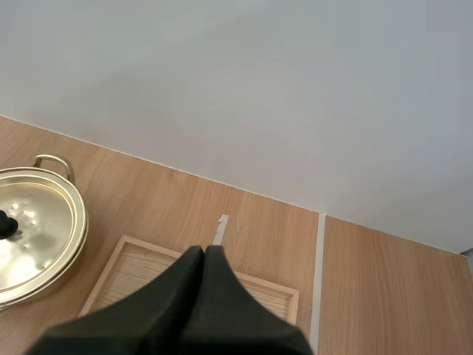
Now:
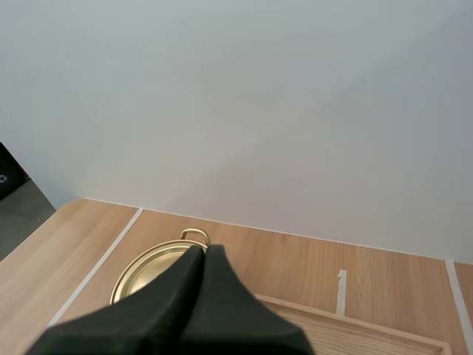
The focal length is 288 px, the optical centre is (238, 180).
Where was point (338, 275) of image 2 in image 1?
[219, 220]
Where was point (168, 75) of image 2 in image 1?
out of view
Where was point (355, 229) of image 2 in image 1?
[245, 175]
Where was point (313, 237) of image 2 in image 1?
[203, 177]
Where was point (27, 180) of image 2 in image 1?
out of view
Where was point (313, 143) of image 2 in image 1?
[209, 75]
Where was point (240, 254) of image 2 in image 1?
[117, 187]
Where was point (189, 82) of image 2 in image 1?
out of view
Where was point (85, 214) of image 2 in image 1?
out of view
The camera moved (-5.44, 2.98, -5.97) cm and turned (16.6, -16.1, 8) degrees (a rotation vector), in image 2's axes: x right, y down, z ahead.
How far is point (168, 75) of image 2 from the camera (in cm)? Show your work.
Match in image 1: out of view, so can't triangulate
Depth ≈ 41.2 cm
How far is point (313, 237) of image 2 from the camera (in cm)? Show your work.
Match in image 1: (203, 177)
Lens distortion: small
Without the rotation = (203, 177) rotated by (-16.6, 16.1, -8) degrees = (291, 262)
Parallax in y = 262 - 237 = 25 px
Pixels from centre = 262 - 180 = 82 px
Depth = (focal length * move down - pixels from centre * move ahead) / parallax = (288 * 2.98 - 82 * (-5.97)) / 25 = (858.24 - (-489.54)) / 25 = 1347.78 / 25 = 53.9 cm
